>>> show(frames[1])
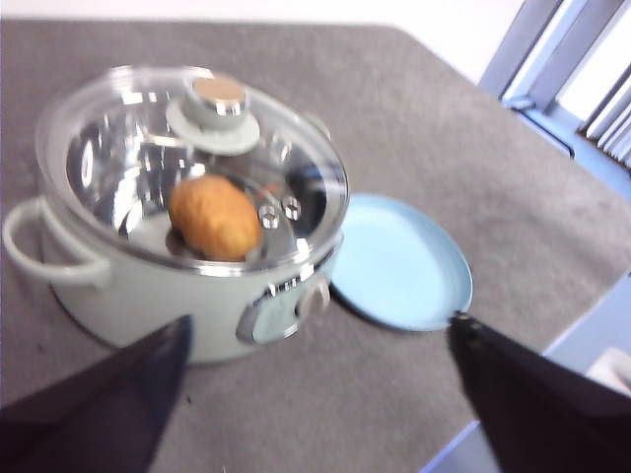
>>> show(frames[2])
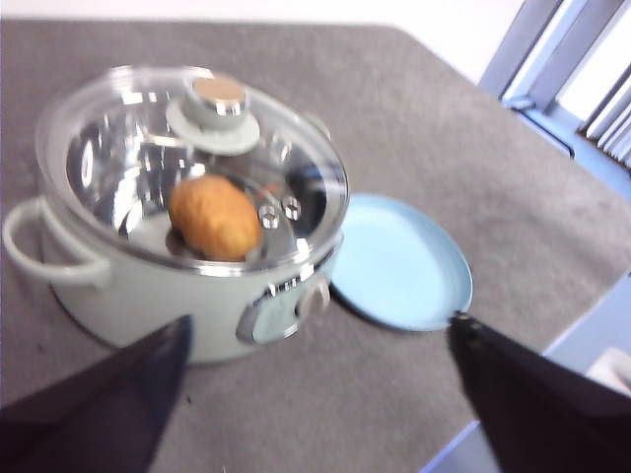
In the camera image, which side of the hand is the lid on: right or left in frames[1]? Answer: left
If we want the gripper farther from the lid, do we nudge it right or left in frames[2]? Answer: right
